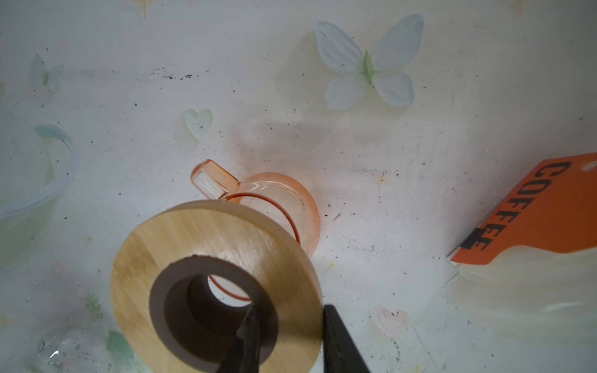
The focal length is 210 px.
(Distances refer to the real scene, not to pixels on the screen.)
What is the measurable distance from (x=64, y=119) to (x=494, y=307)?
0.478m

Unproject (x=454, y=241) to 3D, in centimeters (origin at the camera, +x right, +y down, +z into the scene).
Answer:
(16.9, 4.3, 21.7)

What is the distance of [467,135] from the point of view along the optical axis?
20.7 cm

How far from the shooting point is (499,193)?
0.209 metres

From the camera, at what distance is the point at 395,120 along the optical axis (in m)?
0.213

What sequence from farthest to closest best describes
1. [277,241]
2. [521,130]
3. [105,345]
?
1. [105,345]
2. [521,130]
3. [277,241]

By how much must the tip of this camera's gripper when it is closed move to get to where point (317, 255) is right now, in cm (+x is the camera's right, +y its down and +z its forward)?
(2.9, 1.0, 13.9)

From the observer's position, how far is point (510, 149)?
20.4 cm

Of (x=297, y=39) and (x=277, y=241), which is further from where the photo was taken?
(x=297, y=39)

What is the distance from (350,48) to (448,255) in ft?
0.735

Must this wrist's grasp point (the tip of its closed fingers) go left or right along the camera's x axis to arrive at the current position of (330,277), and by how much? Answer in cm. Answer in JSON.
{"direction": "right", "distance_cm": 4.4}

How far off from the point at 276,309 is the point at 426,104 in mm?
228

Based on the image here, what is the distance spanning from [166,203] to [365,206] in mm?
228

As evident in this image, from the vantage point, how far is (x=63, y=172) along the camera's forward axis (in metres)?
0.258

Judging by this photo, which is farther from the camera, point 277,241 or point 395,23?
point 395,23

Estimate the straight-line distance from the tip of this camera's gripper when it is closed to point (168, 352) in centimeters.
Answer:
6.3

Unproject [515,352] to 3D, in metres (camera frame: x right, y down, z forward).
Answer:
(0.236, 0.153, 0.220)

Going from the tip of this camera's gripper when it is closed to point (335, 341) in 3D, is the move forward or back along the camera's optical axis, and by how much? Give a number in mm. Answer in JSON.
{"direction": "back", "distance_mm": 26}

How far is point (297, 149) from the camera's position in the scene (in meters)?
0.226

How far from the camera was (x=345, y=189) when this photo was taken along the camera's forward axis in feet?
0.735

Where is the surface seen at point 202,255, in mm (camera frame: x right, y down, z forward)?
(-37, 22, 85)

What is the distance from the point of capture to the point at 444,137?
0.210 m

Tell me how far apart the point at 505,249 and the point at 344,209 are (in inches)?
5.17

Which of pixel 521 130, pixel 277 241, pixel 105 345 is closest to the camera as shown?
pixel 277 241

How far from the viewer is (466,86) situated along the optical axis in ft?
0.670

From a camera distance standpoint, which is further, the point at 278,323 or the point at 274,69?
the point at 274,69

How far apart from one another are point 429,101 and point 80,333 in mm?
496
